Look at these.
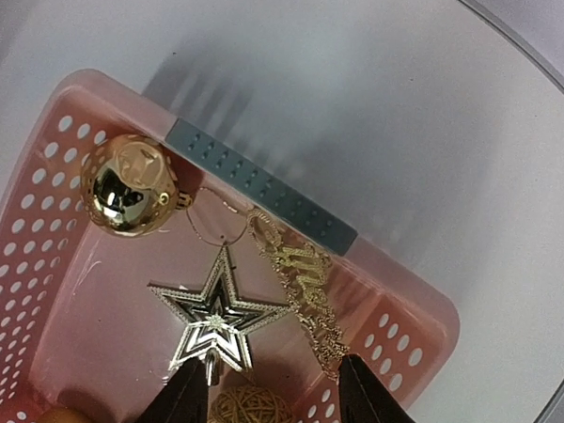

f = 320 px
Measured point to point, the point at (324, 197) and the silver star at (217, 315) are 99mm apart.
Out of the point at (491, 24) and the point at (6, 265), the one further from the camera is the point at (491, 24).
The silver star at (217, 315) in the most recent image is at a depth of 194mm.
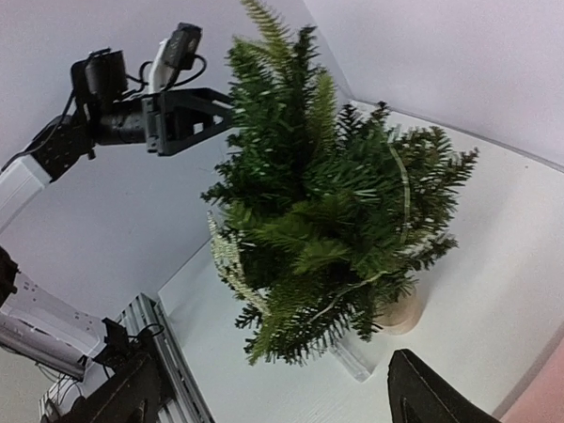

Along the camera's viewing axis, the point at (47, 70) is 431mm out.
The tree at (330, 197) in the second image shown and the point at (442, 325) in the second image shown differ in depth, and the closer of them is the tree at (330, 197) in the second image shown.
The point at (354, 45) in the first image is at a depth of 195mm.
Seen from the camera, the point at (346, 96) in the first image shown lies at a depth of 196mm.
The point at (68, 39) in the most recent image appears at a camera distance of 428mm.
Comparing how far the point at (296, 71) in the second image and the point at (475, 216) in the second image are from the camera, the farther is the point at (475, 216) in the second image.
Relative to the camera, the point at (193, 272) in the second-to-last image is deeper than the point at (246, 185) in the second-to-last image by 82mm.
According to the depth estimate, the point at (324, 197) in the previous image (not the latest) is 197mm from the camera.
